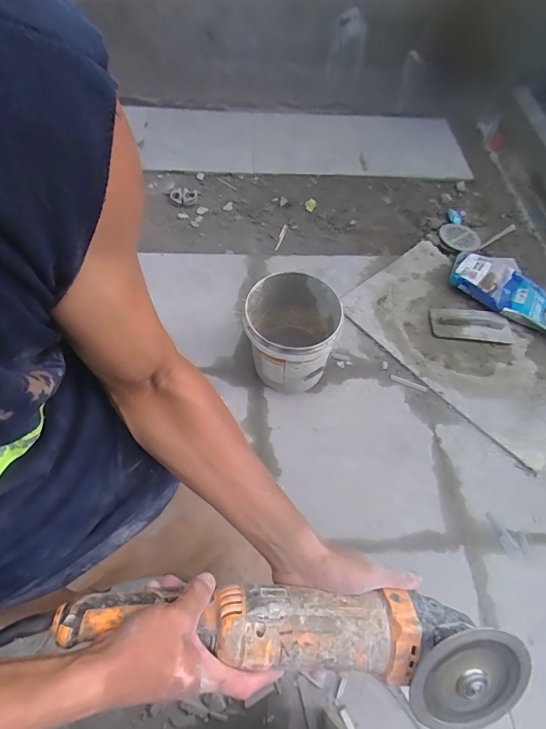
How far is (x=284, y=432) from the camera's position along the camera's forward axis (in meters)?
1.346

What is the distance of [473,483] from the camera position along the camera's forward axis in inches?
48.00

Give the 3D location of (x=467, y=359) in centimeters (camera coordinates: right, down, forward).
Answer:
(68.9, -1.8, 141.3)

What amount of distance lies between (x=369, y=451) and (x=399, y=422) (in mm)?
146

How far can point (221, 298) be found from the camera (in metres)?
1.676

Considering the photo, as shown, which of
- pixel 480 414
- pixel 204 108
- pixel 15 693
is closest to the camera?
pixel 15 693

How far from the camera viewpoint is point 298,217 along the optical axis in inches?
75.42

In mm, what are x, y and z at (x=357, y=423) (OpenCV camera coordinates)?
(280, 194, 1325)

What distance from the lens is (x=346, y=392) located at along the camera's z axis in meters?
1.372

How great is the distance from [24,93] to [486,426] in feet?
4.691

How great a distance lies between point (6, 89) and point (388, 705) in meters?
1.275

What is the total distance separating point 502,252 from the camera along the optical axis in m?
1.646

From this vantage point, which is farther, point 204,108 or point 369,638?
point 204,108

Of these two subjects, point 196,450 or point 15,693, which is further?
point 196,450

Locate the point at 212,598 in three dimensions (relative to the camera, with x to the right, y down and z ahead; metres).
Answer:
(-0.054, 0.208, 0.356)

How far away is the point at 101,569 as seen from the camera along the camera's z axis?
1.536 ft

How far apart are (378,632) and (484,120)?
2355 mm

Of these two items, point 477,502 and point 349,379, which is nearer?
point 477,502

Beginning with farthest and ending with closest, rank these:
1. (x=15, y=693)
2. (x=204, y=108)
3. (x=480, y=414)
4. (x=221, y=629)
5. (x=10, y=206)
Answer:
(x=204, y=108) → (x=480, y=414) → (x=221, y=629) → (x=15, y=693) → (x=10, y=206)

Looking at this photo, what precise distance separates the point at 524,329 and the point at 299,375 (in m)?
0.863

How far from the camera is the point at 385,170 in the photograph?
201.2cm

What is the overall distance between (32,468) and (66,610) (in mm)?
120

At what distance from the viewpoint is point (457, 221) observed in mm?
1744
